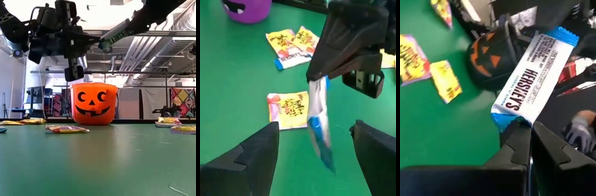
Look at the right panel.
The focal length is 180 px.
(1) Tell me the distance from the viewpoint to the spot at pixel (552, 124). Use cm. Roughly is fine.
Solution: Approx. 215 centimeters.
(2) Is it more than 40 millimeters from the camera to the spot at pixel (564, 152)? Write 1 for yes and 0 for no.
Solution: 1
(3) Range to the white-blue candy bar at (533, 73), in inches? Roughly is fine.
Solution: Approx. 5 inches.
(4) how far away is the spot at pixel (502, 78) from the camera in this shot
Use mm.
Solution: Approx. 441 millimeters.
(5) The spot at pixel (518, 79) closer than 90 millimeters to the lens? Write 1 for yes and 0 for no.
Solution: 0
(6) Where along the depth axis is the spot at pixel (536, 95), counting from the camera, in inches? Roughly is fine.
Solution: Approx. 4 inches.
